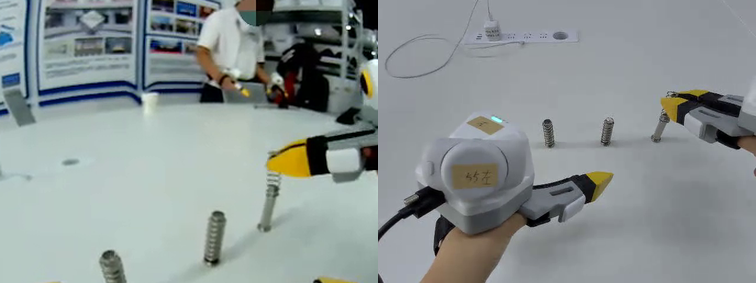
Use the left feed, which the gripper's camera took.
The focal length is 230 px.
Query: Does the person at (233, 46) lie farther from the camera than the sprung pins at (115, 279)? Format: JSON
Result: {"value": true}
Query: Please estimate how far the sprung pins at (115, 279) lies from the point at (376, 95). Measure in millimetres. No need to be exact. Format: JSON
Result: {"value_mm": 262}
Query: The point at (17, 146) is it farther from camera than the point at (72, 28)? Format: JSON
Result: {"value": false}
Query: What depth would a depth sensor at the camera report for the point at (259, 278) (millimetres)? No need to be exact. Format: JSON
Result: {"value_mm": 183}
